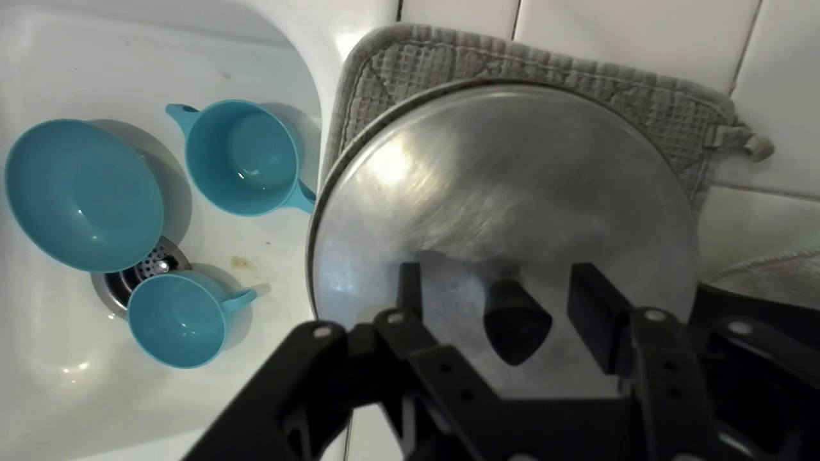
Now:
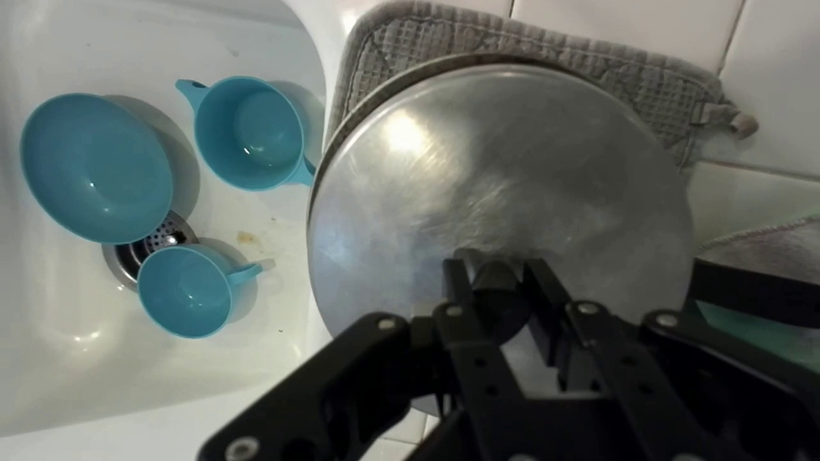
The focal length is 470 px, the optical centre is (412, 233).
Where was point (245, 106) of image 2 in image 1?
[238, 129]
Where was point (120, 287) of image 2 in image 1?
[111, 315]
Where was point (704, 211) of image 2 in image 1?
[718, 236]
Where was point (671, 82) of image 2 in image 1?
[683, 105]
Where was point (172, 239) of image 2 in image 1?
[163, 264]
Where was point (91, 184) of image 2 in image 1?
[79, 211]
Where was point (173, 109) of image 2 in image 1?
[164, 133]
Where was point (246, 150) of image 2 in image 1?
[240, 174]
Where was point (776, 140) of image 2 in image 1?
[791, 162]
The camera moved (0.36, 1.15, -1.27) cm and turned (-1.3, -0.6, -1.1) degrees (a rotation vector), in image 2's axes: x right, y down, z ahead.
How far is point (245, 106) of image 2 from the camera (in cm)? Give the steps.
Match in image 1: (238, 129)
Lens distortion: small
Corrected for the turn = (238, 129) rotated by (1.3, 0.6, 1.1) degrees = (245, 115)
Shift in y = 115 - 106 = 9 px, too small to triangulate
Depth by eye ≈ 43.4 cm
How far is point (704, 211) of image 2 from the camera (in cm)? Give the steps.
Match in image 1: (718, 236)
Lens distortion: small
Corrected for the turn = (718, 236) rotated by (1.3, 0.6, 1.1) degrees = (725, 231)
Shift in x = 725 - 704 = 21 px
Pixels from centre = 725 - 412 = 313 px
Depth = (focal length × move right - pixels from centre × move ahead) / shift = (470 × 0.36 - 313 × (-1.27)) / 21 = (169.2 - (-397.51)) / 21 = 566.71 / 21 = 27.0 cm
